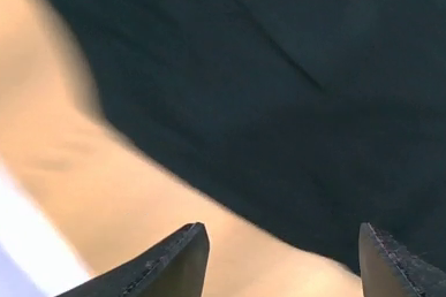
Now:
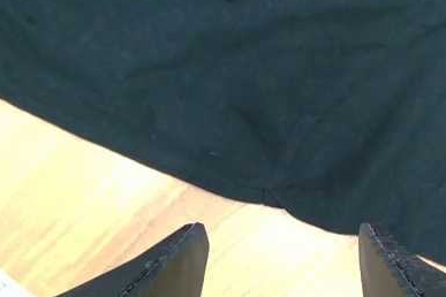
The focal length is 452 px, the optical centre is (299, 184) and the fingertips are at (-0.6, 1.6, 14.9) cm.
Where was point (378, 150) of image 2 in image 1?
[423, 219]
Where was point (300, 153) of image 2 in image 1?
[354, 215]
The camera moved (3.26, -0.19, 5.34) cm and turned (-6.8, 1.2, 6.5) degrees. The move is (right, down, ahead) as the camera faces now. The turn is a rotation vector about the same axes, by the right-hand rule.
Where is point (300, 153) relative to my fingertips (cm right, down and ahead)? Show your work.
In image 1: (354, 215)
Lens distortion: small
With the camera's turn undone = (354, 215) rotated by (6.8, -1.2, -6.5) degrees = (345, 156)
Parallax in x = 345 - 300 = 45 px
Pixels from centre = 345 - 299 = 46 px
Depth = (focal length * move right - pixels from centre * move ahead) / parallax = (452 * 3.26 - 46 * 5.34) / 45 = (1473.52 - 245.64) / 45 = 1227.88 / 45 = 27.3 cm
Right of the camera = (x - centre x) * depth / focal length = (300 - 299) * 27.3 / 452 = 0.1 cm
Down from the camera = (y - centre y) * depth / focal length = (153 - 184) * 27.3 / 452 = -1.9 cm
From the fingertips = (right, down, depth) - fingertips = (0.1, -1.9, 27.3) - (-0.6, 1.6, 14.9) = (0.7, -3.5, 12.4) cm
Between the fingers? no
